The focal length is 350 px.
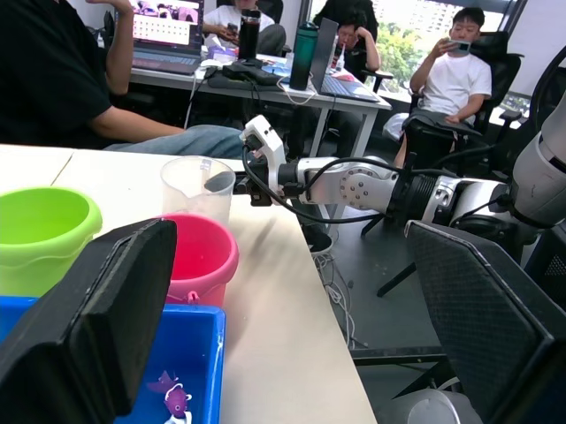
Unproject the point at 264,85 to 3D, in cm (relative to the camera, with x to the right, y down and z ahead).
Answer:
(-5.7, -37.6, 101.8)

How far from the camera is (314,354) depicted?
35.9 cm

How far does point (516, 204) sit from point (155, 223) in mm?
339

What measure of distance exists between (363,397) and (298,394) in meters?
0.06

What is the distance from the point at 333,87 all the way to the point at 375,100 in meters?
0.14

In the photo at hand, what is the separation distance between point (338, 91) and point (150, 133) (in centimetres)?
58.2

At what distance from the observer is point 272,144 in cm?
42.8

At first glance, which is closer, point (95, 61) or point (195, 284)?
point (195, 284)

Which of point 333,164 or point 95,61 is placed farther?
point 95,61

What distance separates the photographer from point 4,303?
259 mm

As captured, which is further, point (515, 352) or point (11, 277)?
point (11, 277)

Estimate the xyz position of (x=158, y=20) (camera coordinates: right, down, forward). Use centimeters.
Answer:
(-39.3, -60.3, 107.5)

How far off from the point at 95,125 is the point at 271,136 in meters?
0.64

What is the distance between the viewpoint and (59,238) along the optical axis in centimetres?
29.3

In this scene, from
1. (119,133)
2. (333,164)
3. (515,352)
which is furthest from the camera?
(119,133)

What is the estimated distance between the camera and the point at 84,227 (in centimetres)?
31.0

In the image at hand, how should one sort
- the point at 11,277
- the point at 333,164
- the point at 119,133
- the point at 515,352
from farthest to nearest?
the point at 119,133 → the point at 333,164 → the point at 11,277 → the point at 515,352

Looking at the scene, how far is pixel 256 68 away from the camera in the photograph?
41.29 inches

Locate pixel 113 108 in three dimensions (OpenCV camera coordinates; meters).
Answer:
(-0.432, -0.266, 0.873)

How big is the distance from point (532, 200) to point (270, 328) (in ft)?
0.92

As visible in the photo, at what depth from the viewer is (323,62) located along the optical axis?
102.8cm

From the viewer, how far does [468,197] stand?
35.1cm

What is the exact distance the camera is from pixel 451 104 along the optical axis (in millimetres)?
1668
